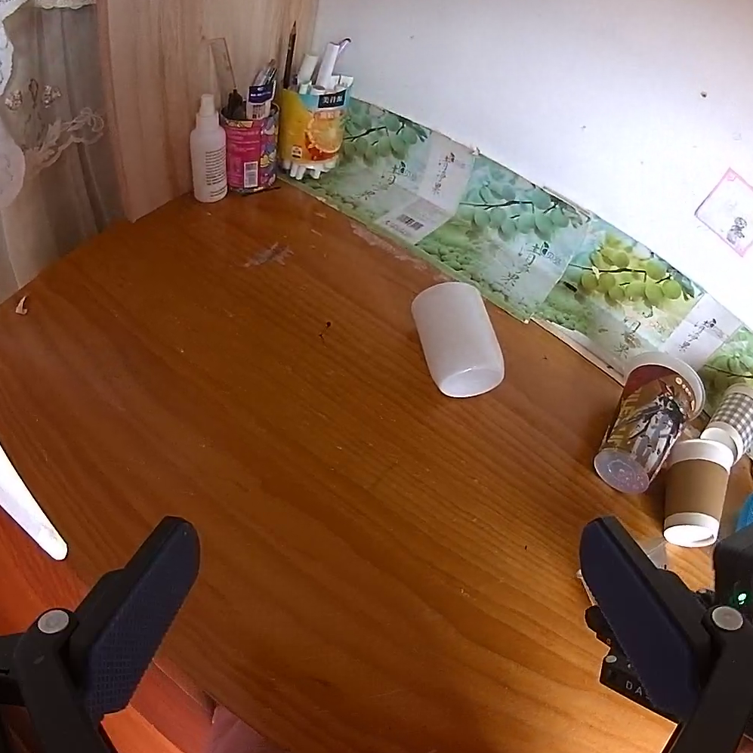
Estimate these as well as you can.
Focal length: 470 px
**Set the gripper width for the white paper cup at column 461, row 349: how wide is it?
[A] 61mm
[B] 32mm
[C] 116mm**
[A] 61mm

**Can u tell how long the white paper cup at column 461, row 349 is
[A] 99mm
[B] 170mm
[C] 290mm**
[A] 99mm

